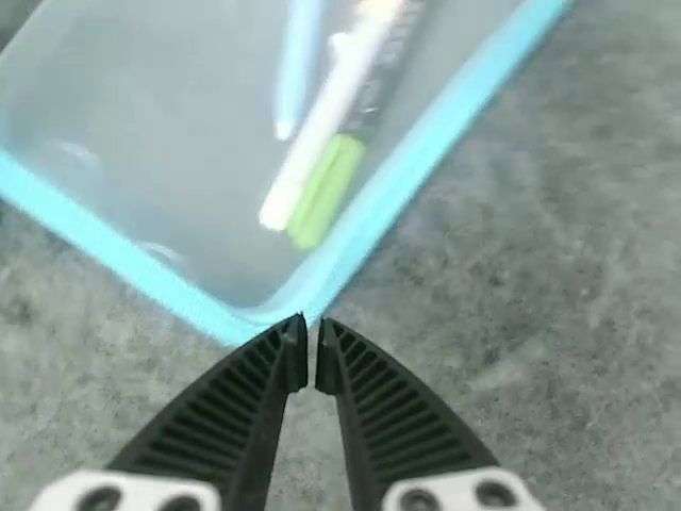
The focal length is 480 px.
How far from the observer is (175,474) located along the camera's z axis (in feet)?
0.251

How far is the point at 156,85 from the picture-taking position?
0.552 feet

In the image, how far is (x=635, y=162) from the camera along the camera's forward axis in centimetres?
19.2

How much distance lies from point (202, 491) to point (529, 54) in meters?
0.183

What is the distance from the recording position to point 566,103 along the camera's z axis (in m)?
0.188

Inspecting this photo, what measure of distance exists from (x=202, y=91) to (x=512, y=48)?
0.116 m

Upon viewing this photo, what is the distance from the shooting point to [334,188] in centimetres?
17.9

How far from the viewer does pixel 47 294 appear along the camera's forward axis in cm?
16.8

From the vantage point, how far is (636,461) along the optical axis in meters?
0.199

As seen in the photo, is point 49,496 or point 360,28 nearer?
point 49,496

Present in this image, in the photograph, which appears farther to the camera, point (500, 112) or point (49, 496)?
point (500, 112)

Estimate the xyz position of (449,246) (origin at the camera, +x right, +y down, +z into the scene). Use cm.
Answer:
(3.8, -0.4, 18.6)

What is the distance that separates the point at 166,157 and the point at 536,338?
6.15 inches

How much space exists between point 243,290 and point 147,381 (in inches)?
1.87

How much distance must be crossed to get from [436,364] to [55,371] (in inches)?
5.48

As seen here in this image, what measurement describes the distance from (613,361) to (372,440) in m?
0.149

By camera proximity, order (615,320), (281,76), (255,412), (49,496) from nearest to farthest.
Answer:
(49,496) < (255,412) < (281,76) < (615,320)

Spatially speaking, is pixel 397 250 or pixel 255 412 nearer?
pixel 255 412

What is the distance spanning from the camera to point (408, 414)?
0.308ft

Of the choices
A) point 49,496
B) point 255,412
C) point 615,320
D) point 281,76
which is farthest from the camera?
point 615,320

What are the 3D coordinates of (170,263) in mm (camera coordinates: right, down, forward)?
(-65, 3, 173)

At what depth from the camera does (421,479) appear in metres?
0.077

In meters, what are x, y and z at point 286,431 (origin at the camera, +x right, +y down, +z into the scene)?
(-0.024, 0.066, 0.182)
